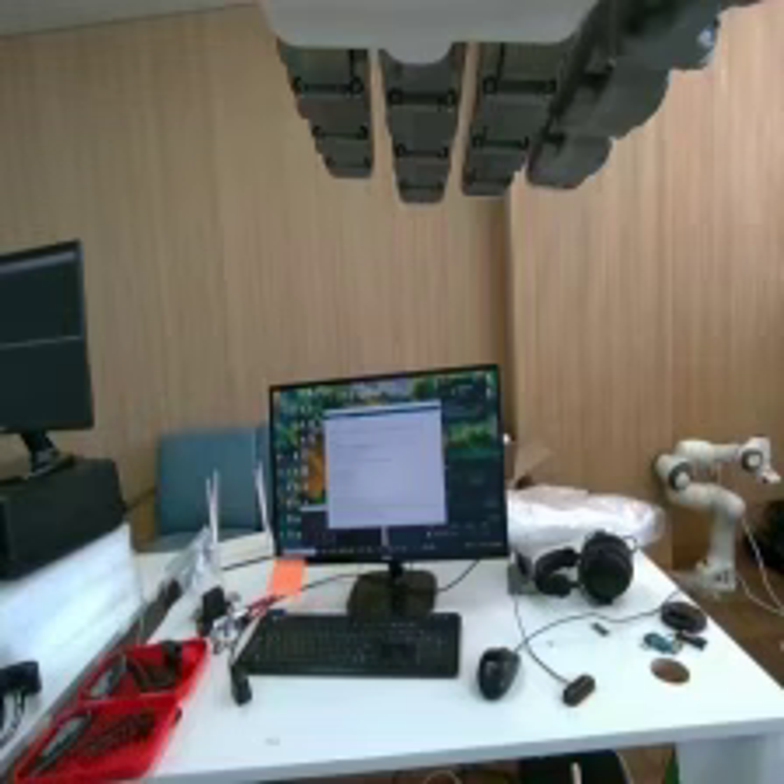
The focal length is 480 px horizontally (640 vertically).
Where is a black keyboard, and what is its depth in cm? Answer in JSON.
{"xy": [351, 645], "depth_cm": 96.2}
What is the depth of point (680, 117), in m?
2.629
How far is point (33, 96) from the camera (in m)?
2.780
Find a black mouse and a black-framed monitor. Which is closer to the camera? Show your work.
Black mouse: pixel (498, 673), depth ≈ 82.4 cm
Black-framed monitor: pixel (390, 463), depth ≈ 110.5 cm
Compare the depths: 82.4 < 110.5
Closer: black mouse
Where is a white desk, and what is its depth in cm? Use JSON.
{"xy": [351, 719], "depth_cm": 81.0}
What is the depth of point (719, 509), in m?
2.448
